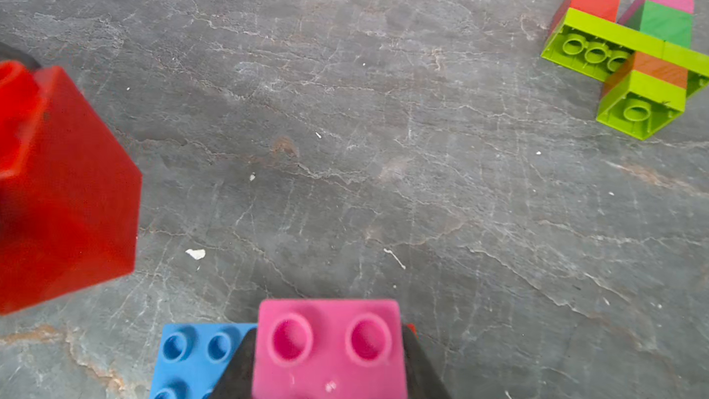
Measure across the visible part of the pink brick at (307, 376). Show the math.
True span: about 3.1 cm
Edges: (253, 376), (404, 376)
Span in pixels = 404 - 253 = 151 px
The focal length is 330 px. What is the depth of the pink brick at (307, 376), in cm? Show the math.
Depth = focal length * true span / span in pixels = 330 * 3.1 / 151 = 6.8 cm
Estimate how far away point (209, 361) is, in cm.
11.7
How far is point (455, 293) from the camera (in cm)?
18.4
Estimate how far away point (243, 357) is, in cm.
7.6
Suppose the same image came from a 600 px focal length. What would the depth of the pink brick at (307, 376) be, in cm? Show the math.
Depth = focal length * true span / span in pixels = 600 * 3.1 / 151 = 12.3 cm
